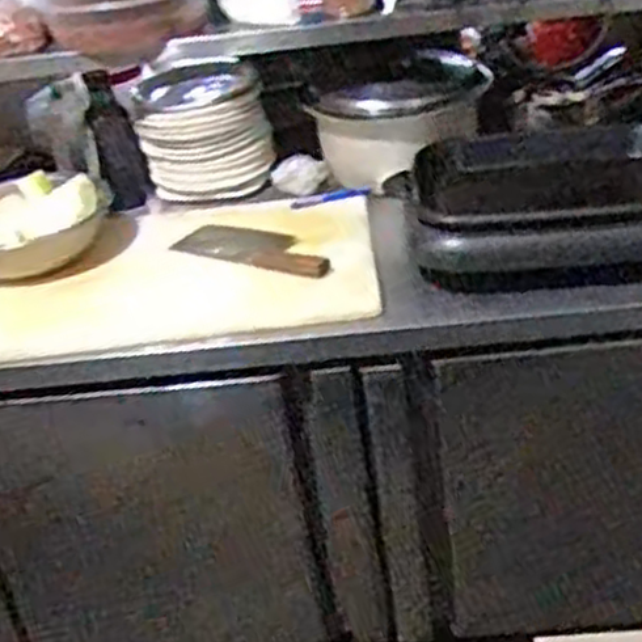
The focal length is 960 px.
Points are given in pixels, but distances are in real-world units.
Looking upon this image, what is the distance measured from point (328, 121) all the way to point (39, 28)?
0.452 meters

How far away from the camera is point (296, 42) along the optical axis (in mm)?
1466

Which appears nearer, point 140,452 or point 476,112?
point 140,452

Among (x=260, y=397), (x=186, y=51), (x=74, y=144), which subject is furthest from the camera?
(x=74, y=144)

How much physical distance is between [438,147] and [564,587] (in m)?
0.724

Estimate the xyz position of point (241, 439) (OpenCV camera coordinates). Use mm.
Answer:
(-111, 166, 1355)

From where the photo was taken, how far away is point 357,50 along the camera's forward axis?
153.0cm

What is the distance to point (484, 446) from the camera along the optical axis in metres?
1.377

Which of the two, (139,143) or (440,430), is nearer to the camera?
(440,430)

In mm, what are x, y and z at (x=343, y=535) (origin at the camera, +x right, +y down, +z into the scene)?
(35, 328, 1477)

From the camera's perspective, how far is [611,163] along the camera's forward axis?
59.25 inches

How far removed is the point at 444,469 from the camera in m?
1.405

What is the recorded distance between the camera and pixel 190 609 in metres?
1.549

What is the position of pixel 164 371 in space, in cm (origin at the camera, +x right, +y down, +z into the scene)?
(-20.7, 6.6, 128.1)

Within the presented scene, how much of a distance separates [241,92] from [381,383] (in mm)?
590

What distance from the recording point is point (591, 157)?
1.518m

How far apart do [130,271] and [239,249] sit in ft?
0.532

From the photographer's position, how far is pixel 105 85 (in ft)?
5.303

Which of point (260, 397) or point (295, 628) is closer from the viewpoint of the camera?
point (260, 397)

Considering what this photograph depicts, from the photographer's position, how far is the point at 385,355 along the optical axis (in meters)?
1.267

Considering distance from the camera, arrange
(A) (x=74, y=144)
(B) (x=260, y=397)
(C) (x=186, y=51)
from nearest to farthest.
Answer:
1. (B) (x=260, y=397)
2. (C) (x=186, y=51)
3. (A) (x=74, y=144)

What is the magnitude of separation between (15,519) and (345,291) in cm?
58.8

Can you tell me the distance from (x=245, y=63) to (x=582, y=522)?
0.893 m
